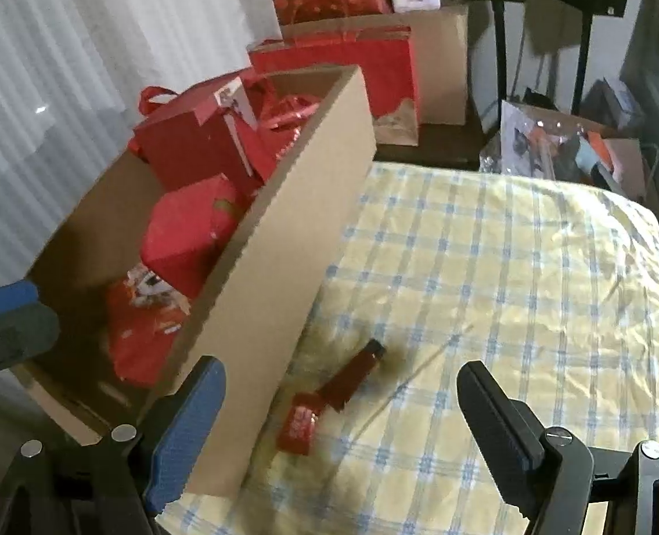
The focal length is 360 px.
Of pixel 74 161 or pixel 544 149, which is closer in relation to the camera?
pixel 74 161

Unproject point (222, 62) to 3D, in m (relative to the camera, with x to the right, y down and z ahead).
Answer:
(-0.179, -0.336, 0.501)

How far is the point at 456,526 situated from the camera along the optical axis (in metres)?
0.172

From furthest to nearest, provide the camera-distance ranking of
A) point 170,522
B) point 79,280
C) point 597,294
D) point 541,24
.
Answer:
point 541,24
point 79,280
point 597,294
point 170,522

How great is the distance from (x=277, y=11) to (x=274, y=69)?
13.5 cm

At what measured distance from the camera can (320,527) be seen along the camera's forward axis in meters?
0.188

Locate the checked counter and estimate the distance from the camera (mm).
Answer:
[512,263], 281 mm

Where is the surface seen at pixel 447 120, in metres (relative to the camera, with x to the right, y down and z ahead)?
(0.261, -0.325, 0.716)

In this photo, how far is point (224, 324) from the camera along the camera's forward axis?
18.5 centimetres

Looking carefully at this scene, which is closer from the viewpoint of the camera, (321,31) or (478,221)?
(478,221)

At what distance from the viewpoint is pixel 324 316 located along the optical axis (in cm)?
29.0

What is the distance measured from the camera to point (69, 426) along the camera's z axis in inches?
5.79

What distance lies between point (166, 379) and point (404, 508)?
164 mm

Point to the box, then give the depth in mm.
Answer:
(286, 250), 239 mm

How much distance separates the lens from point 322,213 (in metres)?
0.286

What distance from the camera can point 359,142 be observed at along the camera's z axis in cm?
34.7

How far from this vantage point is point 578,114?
0.765 metres

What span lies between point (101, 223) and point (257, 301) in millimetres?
236

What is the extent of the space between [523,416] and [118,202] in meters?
0.401
